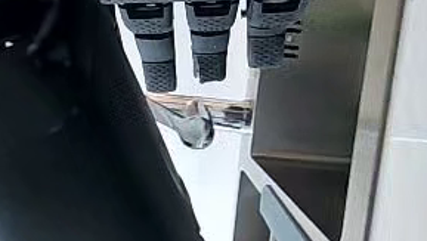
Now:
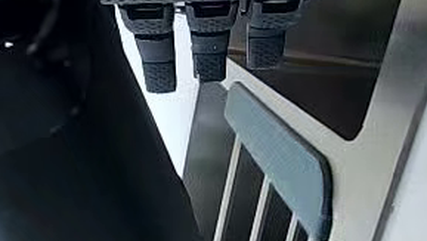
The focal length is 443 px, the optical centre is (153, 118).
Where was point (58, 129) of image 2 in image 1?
on the gripper
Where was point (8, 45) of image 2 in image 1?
on the gripper
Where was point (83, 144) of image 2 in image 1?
on the gripper
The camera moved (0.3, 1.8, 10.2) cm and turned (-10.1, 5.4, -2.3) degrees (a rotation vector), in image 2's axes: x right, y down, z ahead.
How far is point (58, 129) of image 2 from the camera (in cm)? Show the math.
Match in image 1: it moves with the camera, so can't triangulate
Depth by eye ≈ 5.9 cm
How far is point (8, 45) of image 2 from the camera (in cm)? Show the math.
Match in image 1: it moves with the camera, so can't triangulate
Depth by eye ≈ 5.5 cm
